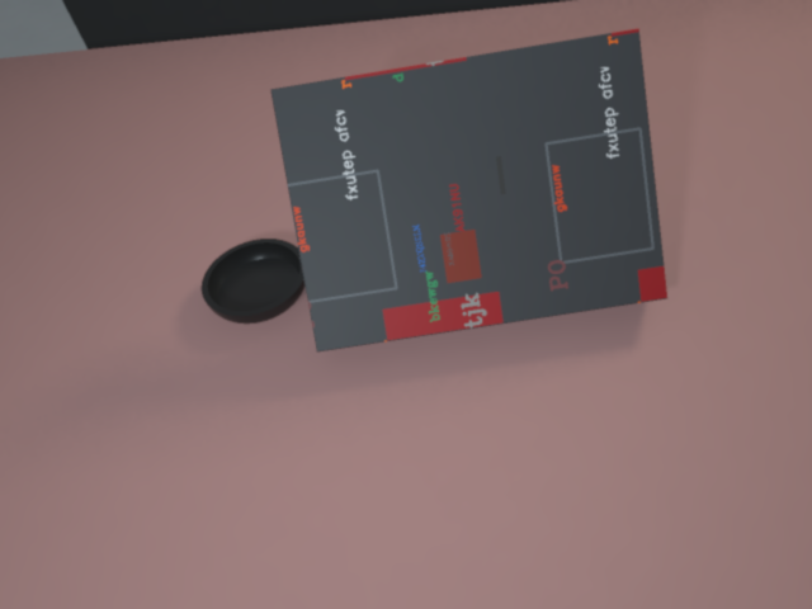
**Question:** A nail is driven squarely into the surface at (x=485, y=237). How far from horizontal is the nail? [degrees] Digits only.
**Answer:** 41

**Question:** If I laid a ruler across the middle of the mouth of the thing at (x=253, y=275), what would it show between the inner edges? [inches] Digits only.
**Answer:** 2.2

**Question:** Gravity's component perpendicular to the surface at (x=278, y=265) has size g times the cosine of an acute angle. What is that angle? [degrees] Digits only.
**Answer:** 2

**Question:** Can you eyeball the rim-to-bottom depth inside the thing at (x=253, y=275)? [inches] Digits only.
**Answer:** 0.4

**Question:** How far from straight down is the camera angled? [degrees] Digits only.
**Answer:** 42

